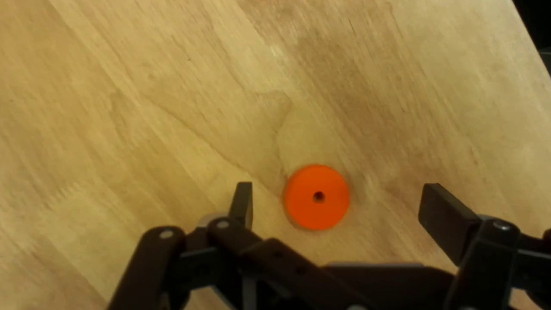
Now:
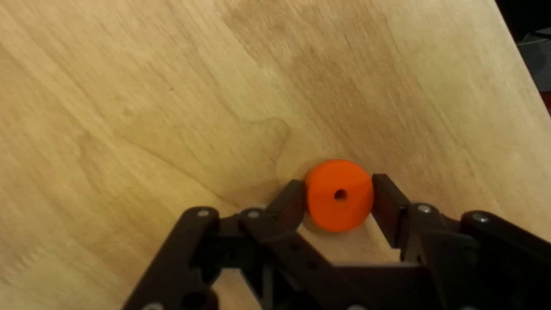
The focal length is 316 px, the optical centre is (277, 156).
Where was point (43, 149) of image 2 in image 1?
[84, 101]
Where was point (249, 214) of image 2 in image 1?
on the gripper
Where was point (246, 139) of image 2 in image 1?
[251, 108]
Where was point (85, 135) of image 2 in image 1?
[116, 93]
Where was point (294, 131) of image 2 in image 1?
[296, 105]
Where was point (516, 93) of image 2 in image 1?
[528, 85]
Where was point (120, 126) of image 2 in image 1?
[145, 88]
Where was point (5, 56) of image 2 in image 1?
[62, 25]
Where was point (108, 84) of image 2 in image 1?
[138, 52]
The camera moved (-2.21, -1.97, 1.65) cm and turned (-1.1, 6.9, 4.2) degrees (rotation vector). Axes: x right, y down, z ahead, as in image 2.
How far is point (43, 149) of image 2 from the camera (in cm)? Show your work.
In image 1: (84, 101)
Lens distortion: small
Without the rotation = (84, 101) rotated by (1.1, -6.9, -4.2) degrees = (22, 107)
Disparity in y = 107 − 149 = -42 px
Pixels from centre = 107 − 156 = -49 px
Depth = (focal length × move down − pixels from centre × move ahead) ÷ disparity = (316 × (-1.97) − (-49) × 1.65) ÷ (-42) = (-622.52 − (-80.85)) ÷ (-42) = -541.67 ÷ (-42) = 12.9 cm
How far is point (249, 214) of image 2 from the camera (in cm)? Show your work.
In image 1: it moves with the camera, so can't triangulate
Depth by eye ≈ 12.2 cm
